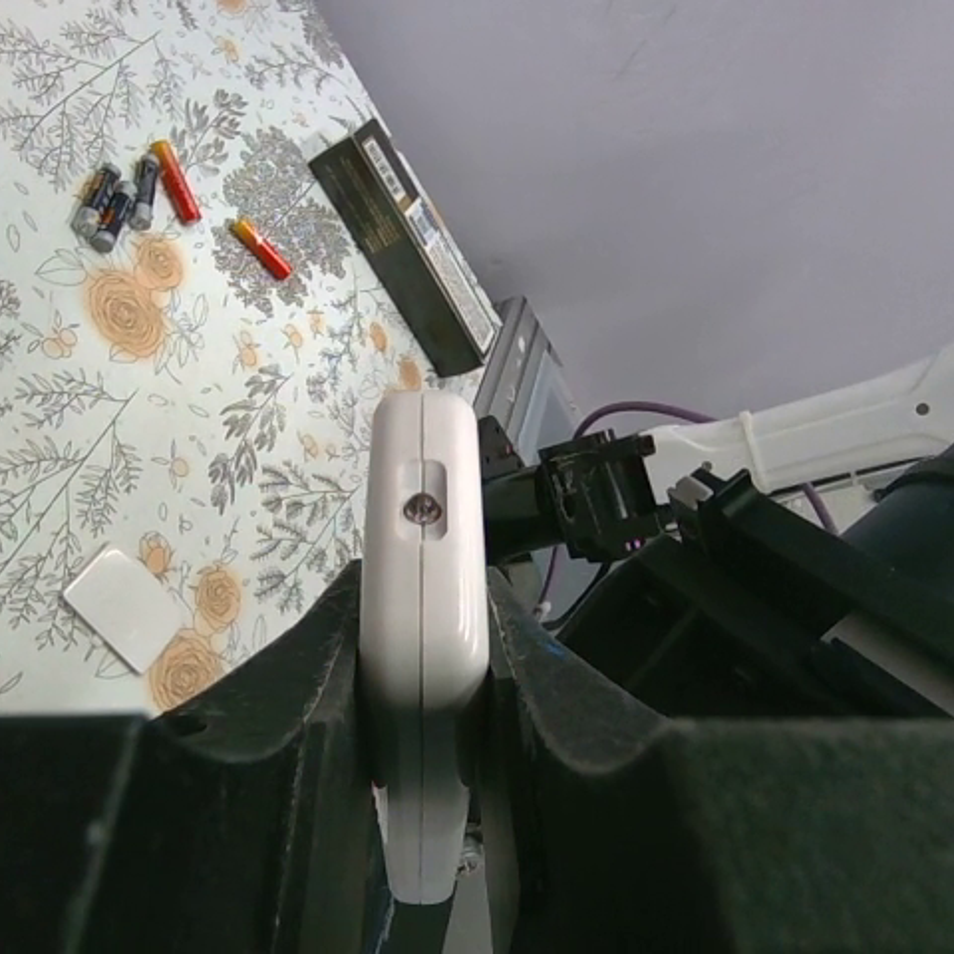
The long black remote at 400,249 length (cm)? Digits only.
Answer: 18.6
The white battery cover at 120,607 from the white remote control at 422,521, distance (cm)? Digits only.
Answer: 25.7
